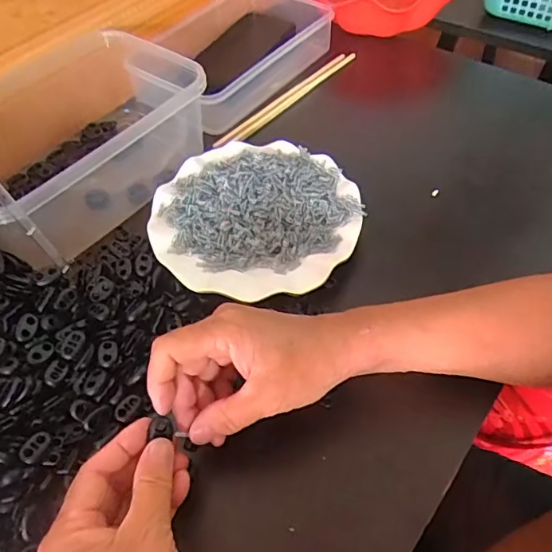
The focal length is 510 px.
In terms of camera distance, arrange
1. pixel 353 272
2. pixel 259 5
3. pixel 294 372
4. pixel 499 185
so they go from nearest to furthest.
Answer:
pixel 294 372
pixel 353 272
pixel 499 185
pixel 259 5

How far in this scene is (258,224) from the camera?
45.1cm

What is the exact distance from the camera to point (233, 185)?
0.465m

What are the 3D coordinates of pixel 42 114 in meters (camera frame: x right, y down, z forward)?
(-0.247, -0.171, 0.538)

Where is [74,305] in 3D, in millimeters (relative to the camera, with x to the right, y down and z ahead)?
(-156, 23, 394)

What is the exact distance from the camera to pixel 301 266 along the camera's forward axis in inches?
16.73

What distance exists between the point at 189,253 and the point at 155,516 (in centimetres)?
22.8

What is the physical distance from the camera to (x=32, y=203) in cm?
38.1

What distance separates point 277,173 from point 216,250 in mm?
95

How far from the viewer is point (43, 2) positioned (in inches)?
19.18

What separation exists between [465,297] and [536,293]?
4.7 centimetres

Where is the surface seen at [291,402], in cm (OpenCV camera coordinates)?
(0.9, 7.6, 30.4)

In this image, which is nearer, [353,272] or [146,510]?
[146,510]

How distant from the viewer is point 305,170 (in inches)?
18.65

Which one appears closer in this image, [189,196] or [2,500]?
[2,500]

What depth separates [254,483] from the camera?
373mm

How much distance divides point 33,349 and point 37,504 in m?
0.102

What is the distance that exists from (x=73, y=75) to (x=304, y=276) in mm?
332

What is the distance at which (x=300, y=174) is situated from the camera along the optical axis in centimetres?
47.0

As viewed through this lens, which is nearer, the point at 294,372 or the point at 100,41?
the point at 294,372

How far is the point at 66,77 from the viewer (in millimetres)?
526

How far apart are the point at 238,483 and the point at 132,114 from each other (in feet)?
1.380

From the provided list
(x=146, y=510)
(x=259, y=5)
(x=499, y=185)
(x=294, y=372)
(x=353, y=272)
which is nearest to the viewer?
(x=146, y=510)
